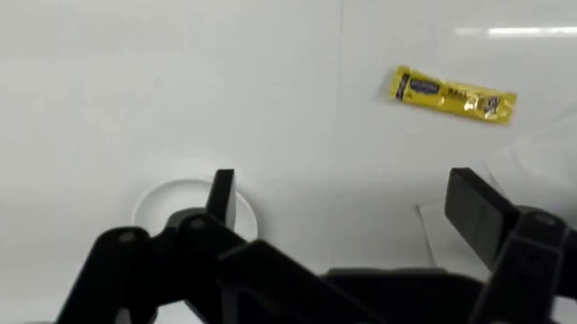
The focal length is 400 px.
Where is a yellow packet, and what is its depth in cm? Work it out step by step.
Position in the image: (452, 96)
Edge pixels: (391, 81), (513, 111)
Apparent span = sqrt((513 - 391)^2 + (111 - 81)^2) = 126 px
Physical span: about 10.9 cm
Distance from the camera = focal length * physical span / apparent span = 400 * 10.9 / 126 = 34.6 cm
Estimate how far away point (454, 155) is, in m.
0.363
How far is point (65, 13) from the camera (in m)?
0.325
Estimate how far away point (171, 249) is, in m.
0.112
